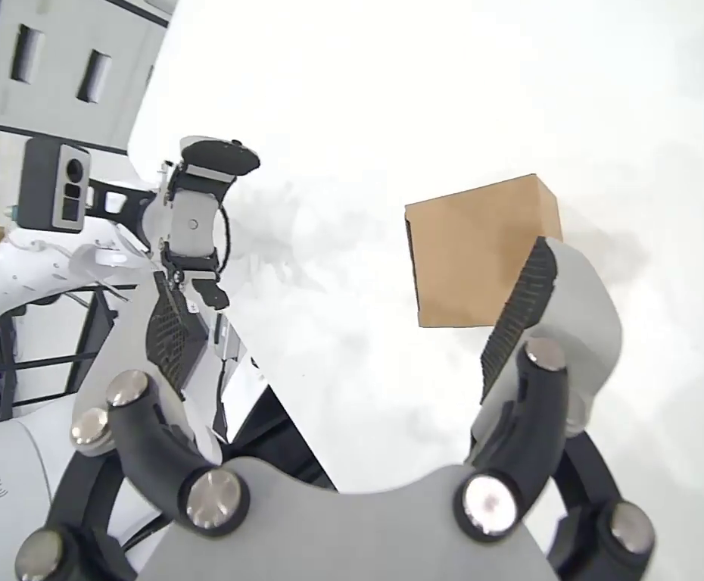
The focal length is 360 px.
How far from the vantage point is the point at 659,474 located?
0.742 feet

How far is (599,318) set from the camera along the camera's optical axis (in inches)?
3.14

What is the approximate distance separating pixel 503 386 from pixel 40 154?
1.069 ft

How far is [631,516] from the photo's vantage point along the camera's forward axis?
6.6 cm

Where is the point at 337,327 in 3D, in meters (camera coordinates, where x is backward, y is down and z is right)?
(-0.386, 0.039, -0.018)

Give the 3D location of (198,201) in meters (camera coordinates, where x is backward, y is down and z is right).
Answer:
(-0.310, -0.077, -0.136)

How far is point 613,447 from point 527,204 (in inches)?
7.18

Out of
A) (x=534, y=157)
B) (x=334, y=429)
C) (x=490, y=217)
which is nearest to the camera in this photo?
(x=490, y=217)

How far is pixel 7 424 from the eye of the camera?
1.264ft

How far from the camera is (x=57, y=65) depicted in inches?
28.35

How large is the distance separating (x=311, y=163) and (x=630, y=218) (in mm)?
305

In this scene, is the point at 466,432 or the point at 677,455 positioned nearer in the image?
the point at 677,455

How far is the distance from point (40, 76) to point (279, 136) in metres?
0.72

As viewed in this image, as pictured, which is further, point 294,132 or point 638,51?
point 294,132

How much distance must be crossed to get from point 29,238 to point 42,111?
66.2 centimetres

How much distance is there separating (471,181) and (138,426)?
0.28m

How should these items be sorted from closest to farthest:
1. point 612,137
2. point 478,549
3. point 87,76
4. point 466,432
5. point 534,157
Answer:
point 478,549 → point 612,137 → point 534,157 → point 466,432 → point 87,76

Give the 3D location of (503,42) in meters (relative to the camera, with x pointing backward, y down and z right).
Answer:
(-0.262, -0.199, 0.121)

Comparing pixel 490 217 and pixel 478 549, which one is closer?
pixel 478 549

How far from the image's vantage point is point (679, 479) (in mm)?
220

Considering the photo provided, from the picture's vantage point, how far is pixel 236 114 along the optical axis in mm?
473

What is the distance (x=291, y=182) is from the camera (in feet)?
1.37

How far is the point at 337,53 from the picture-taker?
1.196 ft
